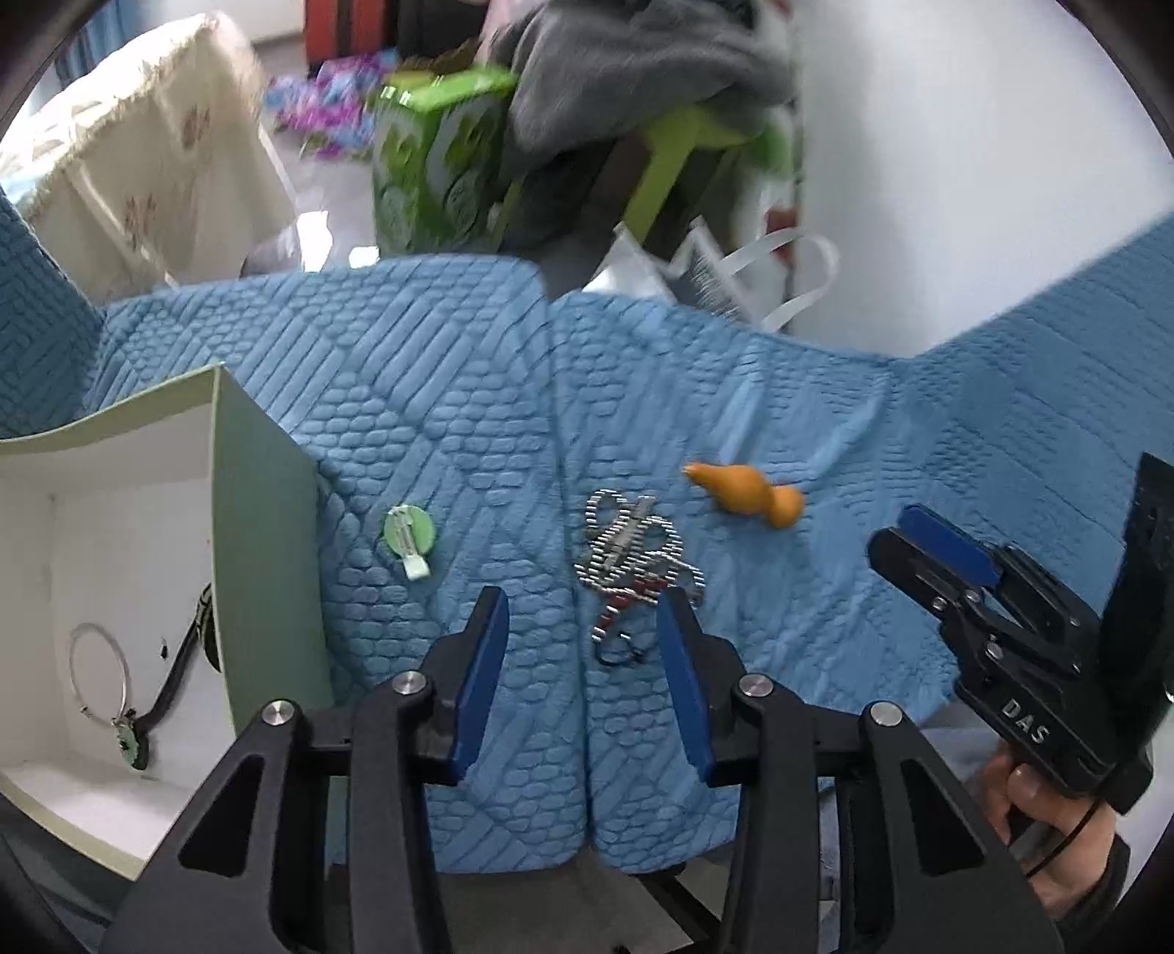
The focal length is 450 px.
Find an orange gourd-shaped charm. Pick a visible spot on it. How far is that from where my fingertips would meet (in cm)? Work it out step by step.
Where the fingertips would meet: pixel (580, 602), depth ≈ 13.1 cm
Orange gourd-shaped charm: pixel (749, 494), depth ≈ 24.3 cm
Ahead = object depth − fingertip depth = 24.3 − 13.1 = 11.2 cm
Right of the fingertips ≈ 9.5 cm
Down from the fingertips ≈ -2.9 cm
Straight-line distance = √(ahead² + right² + down²) = √(11.2² + 9.5² + (-2.9)²) = 15.0 cm
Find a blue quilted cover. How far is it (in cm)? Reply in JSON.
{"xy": [456, 412], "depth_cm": 22.8}
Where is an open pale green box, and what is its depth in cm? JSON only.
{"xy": [221, 529], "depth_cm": 9.3}
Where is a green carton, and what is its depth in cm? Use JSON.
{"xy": [434, 162], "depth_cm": 47.8}
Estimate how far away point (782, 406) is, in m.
0.304
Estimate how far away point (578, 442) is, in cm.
23.9
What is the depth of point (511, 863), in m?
0.172
